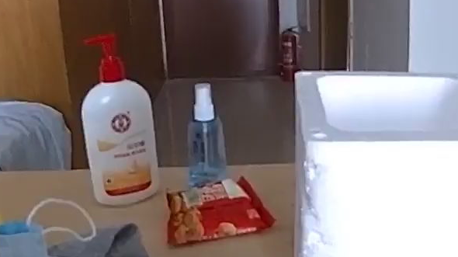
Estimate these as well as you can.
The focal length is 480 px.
How long would the red snack packet at [221, 209] be if I held it up to a ruler?
4.0 inches
closer one? the red snack packet at [221, 209] / the small blue spray bottle at [208, 160]
the red snack packet
Tell me the distance from the camera to the white foam box at [419, 174].
10.4 inches
